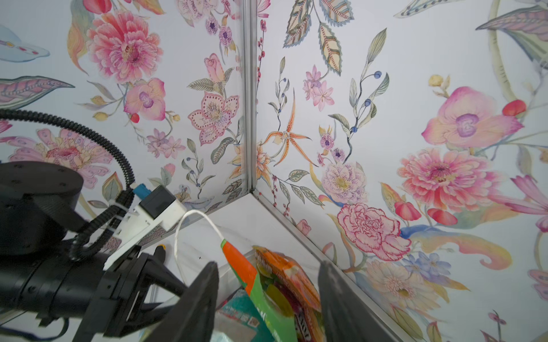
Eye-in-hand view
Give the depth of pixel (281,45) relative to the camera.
It's 0.481 metres away.
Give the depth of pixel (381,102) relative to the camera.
It's 0.353 metres away.
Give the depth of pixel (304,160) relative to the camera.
It's 0.546 metres away.
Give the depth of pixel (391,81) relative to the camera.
It's 0.331 metres away.
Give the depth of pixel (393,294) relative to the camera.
It's 0.450 metres away.
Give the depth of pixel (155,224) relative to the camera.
It's 0.220 metres away.
